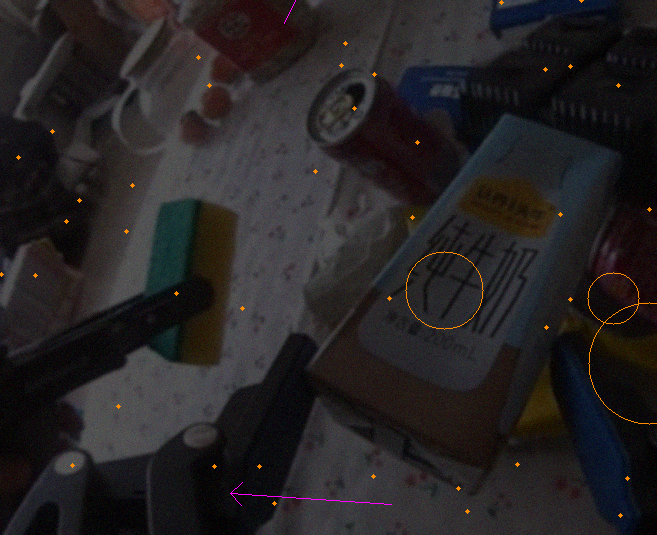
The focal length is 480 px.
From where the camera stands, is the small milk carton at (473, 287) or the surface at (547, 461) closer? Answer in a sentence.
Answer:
In this photo, of the small milk carton at (473, 287) and the surface at (547, 461), the one closer to the camera is the small milk carton at (473, 287).
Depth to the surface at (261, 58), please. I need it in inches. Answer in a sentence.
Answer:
As far as I can tell, the surface at (261, 58) is 18.1 in from the camera.
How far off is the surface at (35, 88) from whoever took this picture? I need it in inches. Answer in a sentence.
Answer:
The depth of the surface at (35, 88) is 73.6 in.
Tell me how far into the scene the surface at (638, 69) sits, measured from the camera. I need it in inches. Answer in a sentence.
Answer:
The surface at (638, 69) lies at roughly 6.5 in from the camera.
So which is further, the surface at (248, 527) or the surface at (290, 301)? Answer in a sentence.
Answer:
Of the surface at (248, 527) and the surface at (290, 301), the more distant from the viewpoint is the surface at (290, 301).
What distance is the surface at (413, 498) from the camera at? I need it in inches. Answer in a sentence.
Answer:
As far as I can tell, the surface at (413, 498) is 8.8 in from the camera.
